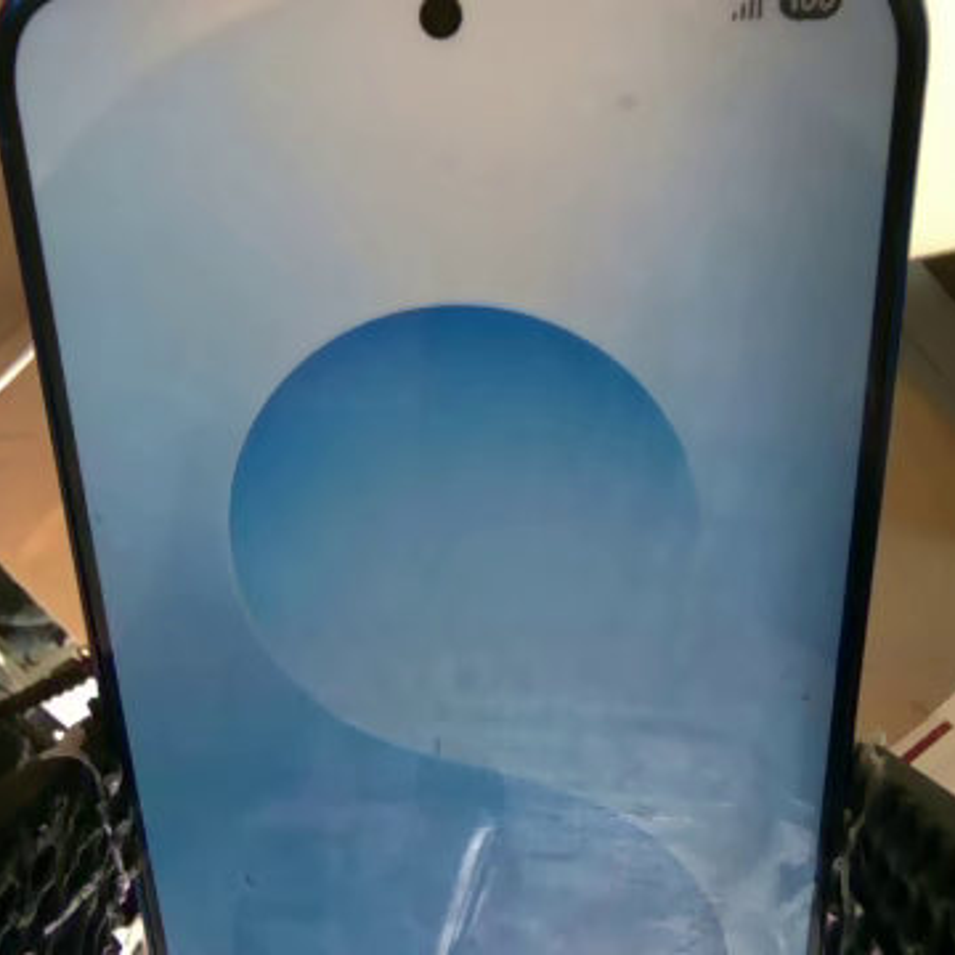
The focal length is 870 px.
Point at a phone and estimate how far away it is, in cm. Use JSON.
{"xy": [462, 250], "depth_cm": 7.3}
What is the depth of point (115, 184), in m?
0.072
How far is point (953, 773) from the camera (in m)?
2.676
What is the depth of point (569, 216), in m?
0.072
